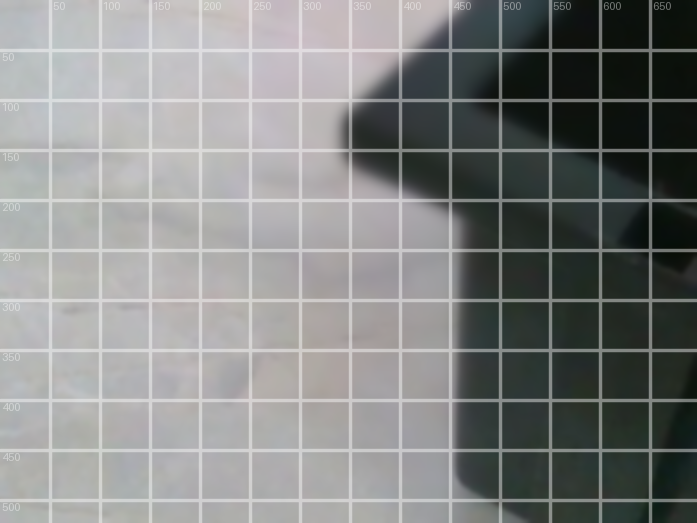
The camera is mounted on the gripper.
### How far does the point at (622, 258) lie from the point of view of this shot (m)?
0.094 meters

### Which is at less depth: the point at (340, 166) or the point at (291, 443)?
the point at (291, 443)

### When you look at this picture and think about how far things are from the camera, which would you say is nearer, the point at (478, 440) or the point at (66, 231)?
the point at (478, 440)

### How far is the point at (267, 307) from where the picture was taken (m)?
0.194 meters

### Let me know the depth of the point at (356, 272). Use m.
0.198 meters

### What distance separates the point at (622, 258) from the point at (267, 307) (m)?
0.107 meters

